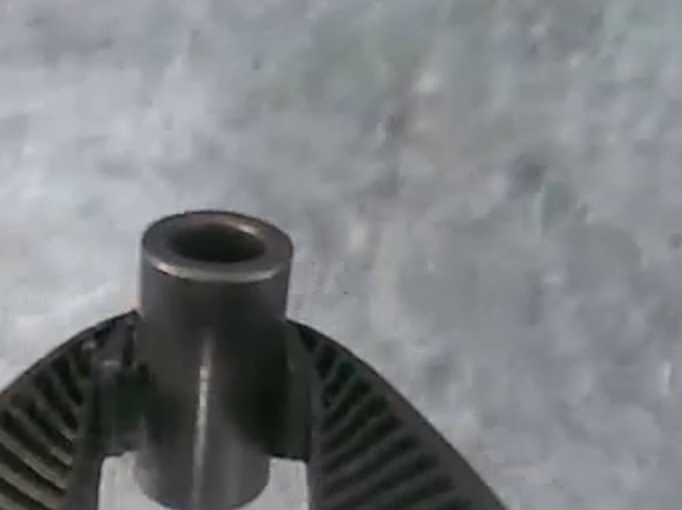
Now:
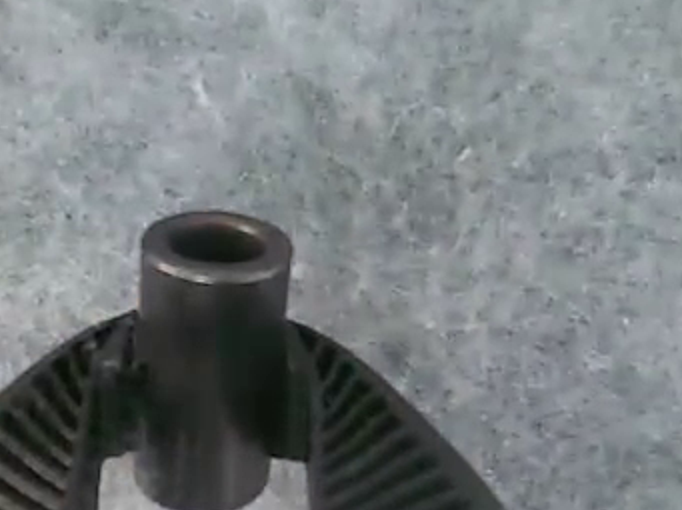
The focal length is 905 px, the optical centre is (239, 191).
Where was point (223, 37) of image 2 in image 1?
out of view
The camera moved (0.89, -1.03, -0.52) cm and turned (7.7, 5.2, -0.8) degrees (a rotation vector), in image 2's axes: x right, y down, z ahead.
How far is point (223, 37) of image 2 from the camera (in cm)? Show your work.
Match in image 1: out of view, so can't triangulate
Depth by eye: about 16.1 cm
